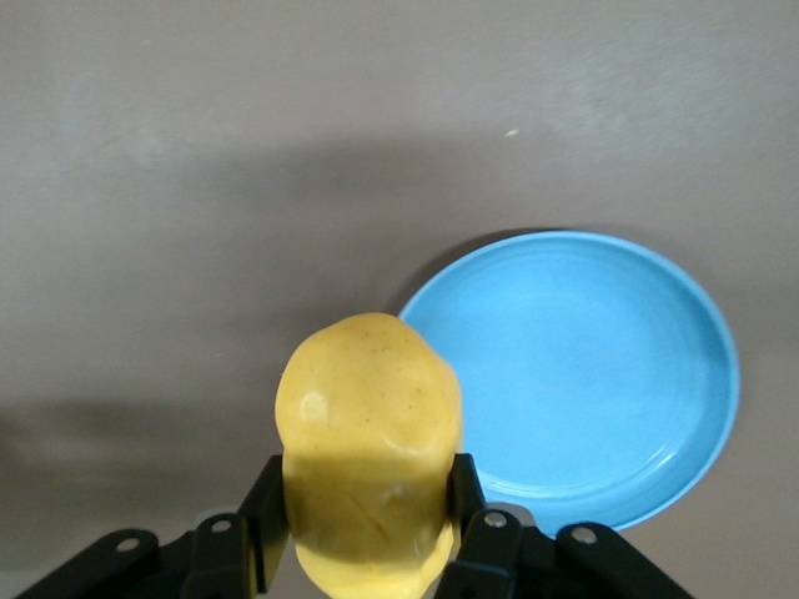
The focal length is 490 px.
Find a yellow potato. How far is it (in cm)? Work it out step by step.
Position in the image: (367, 406)
Endpoints: (284, 456), (453, 456)
Size in the image = 453 − 284 = 169 px
True size ≈ 5.0 cm
Distance = focal length × true size / size in the image = 490 × 5.0 / 169 = 14.5 cm
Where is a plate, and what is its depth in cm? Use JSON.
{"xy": [589, 352], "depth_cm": 28.5}
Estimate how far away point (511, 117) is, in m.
0.255
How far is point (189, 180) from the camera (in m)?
0.291
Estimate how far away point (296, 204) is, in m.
0.286
